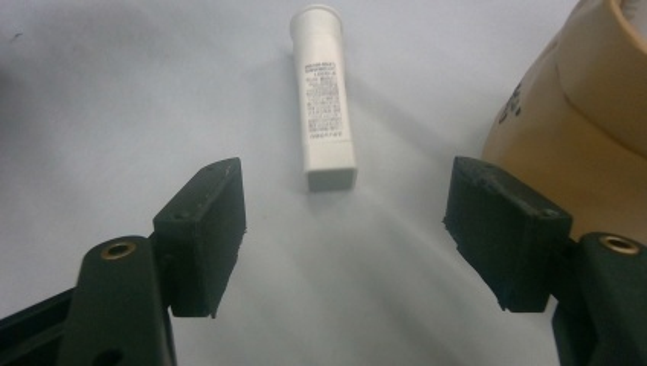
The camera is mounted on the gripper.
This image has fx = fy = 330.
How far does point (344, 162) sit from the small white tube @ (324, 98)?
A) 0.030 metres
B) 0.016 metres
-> A) 0.030 metres
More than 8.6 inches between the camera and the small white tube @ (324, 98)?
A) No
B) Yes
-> A) No
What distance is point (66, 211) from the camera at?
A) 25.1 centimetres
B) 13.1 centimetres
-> B) 13.1 centimetres
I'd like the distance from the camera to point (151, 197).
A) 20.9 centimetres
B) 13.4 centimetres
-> B) 13.4 centimetres
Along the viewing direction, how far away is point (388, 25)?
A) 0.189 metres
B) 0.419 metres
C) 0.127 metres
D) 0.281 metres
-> A) 0.189 metres
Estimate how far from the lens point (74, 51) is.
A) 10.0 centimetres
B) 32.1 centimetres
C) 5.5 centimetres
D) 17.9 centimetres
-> D) 17.9 centimetres
